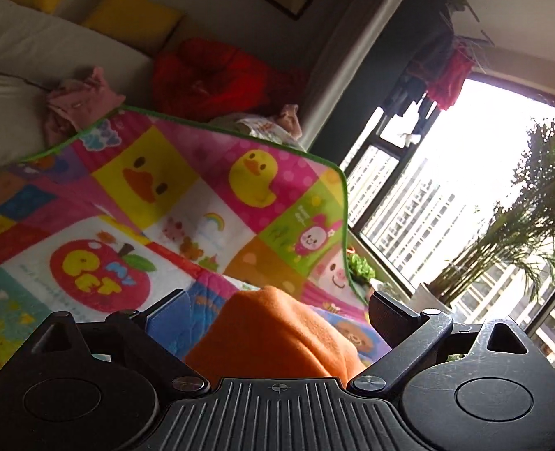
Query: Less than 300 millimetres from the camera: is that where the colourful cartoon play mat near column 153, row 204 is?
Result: no
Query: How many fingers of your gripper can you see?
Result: Two
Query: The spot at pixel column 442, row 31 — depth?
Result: roughly 1718 millimetres
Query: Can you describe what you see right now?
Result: I see an orange cloth item between my black gripper fingers, with a colourful cartoon play mat behind it, a sofa at the upper left, and a bright window with a plant on the right.
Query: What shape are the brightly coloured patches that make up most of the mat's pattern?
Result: Roughly square or diamond-shaped
